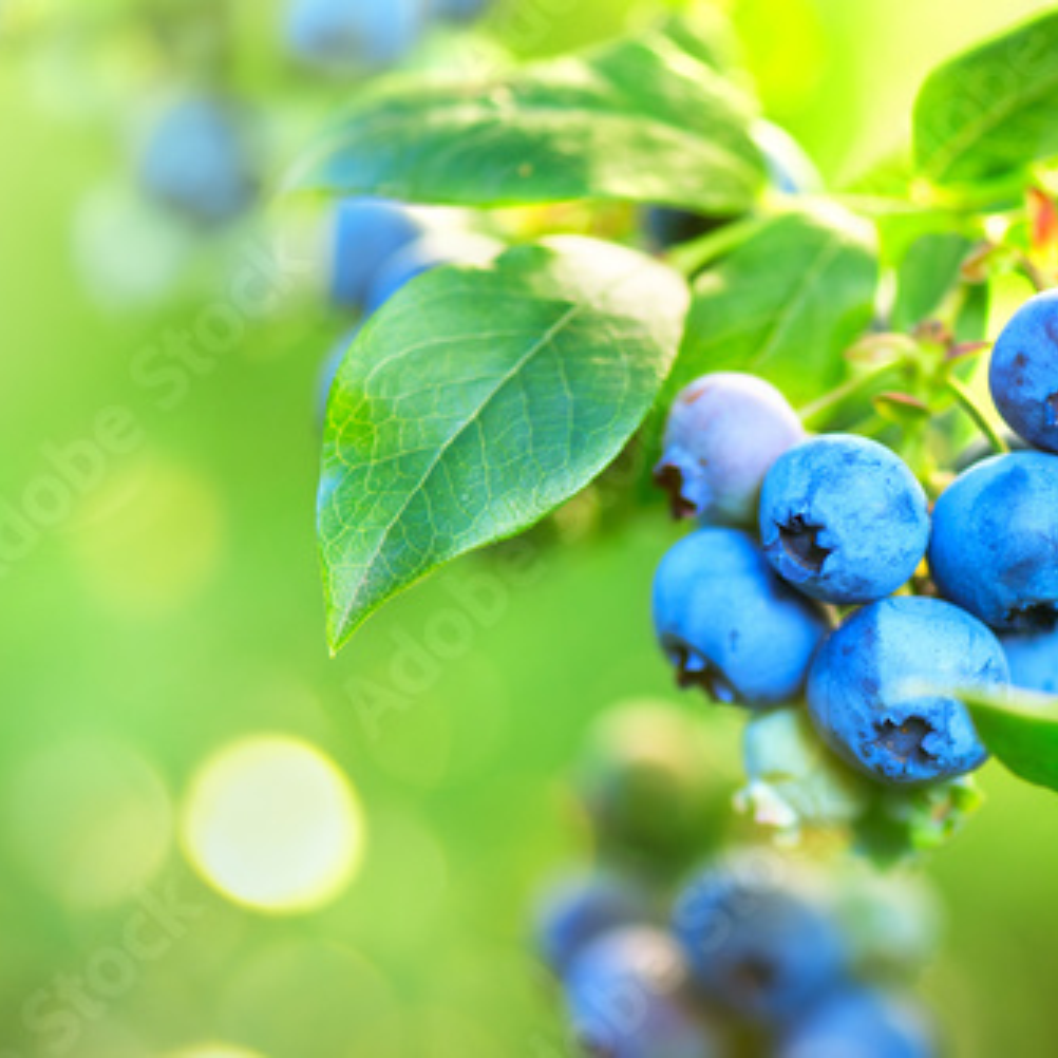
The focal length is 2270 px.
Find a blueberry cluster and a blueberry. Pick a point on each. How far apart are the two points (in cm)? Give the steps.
Blueberry cluster: pixel (996, 530), depth ≈ 17.6 cm
Blueberry: pixel (904, 688), depth ≈ 17.3 cm
Difference across the image ≈ 1.4 cm
Depth difference = 17.6 − 17.3 = 0.3 cm
Straight-line distance = √(difference across the image² + depth difference²) = √(1.4² + 0.3²) = 1.4 cm
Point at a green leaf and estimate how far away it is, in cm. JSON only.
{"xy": [552, 134], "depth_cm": 19.5}
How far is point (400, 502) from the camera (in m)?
0.172
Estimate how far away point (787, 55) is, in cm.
28.3
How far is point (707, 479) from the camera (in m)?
0.181
